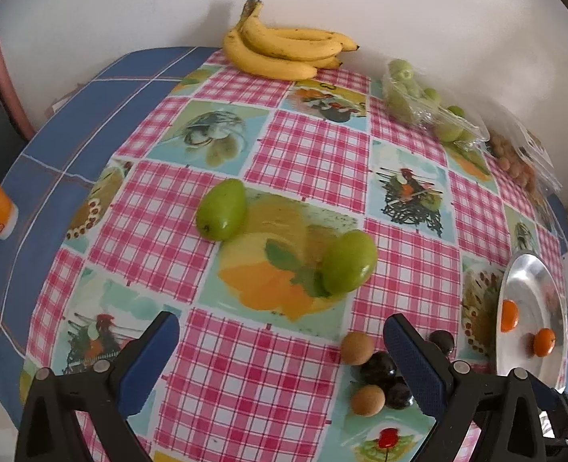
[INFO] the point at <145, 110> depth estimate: 0.283 m
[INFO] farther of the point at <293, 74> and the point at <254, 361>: the point at <293, 74>
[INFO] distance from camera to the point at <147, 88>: 0.313 m
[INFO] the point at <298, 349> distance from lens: 0.172 m
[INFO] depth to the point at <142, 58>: 0.379 m
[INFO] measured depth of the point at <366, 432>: 0.141 m
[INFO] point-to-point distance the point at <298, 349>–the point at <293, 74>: 0.362 m
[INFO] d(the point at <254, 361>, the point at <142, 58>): 0.602 m
